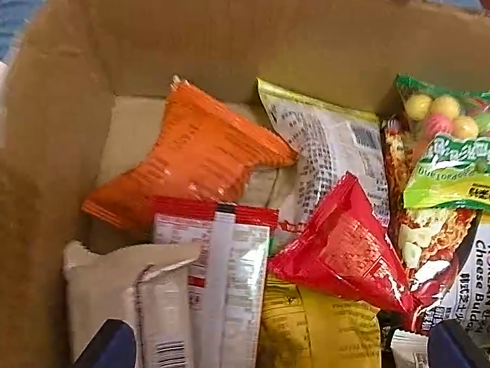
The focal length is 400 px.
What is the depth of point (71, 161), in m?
0.184
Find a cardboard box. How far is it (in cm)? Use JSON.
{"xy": [113, 34], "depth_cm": 18.1}
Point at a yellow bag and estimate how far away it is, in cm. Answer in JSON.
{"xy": [317, 342], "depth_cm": 17.4}
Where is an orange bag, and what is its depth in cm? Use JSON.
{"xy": [206, 152], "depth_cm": 19.3}
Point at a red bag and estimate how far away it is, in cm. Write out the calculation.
Pixel: (343, 254)
Endpoints: (308, 220), (412, 309)
Size in the image = √((412 - 308)² + (309 - 220)²) = 137 px
Actual size ≈ 6.3 cm
Depth = focal length × actual size / size in the image = 400 × 6.3 / 137 = 18.4 cm
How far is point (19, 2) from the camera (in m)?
0.689
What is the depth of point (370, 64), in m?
0.211
